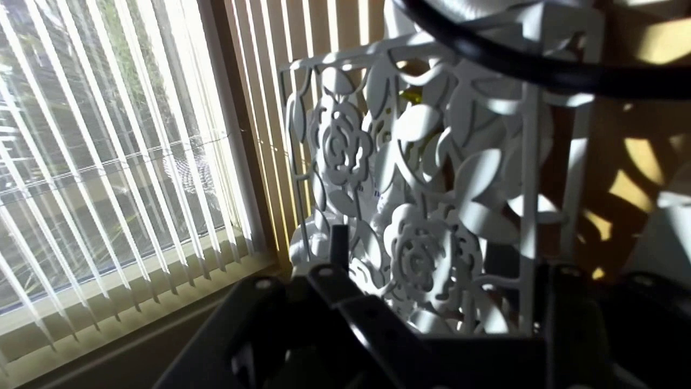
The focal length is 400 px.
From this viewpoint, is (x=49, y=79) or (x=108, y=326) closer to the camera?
(x=49, y=79)

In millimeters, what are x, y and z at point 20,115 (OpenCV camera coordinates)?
(-295, -74, 357)

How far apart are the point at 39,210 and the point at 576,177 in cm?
46.3

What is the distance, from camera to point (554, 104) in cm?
11.7

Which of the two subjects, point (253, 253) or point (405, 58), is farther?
point (253, 253)

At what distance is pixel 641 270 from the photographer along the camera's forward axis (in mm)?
120

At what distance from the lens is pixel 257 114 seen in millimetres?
388

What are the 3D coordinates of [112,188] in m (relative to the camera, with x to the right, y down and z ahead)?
(-0.250, -0.009, 0.420)

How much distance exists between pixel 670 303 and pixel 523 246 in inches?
1.52

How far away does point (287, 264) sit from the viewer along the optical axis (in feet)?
1.587

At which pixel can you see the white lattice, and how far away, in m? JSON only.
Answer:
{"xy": [475, 175], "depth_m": 0.133}

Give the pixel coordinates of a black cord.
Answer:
(605,80)

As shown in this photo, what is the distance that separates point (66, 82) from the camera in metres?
0.364

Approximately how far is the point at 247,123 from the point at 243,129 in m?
0.016

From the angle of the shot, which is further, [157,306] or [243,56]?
[157,306]

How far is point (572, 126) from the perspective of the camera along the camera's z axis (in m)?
0.122

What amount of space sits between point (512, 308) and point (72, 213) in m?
0.437

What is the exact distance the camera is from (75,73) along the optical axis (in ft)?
1.194

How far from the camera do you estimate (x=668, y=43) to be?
0.101 metres
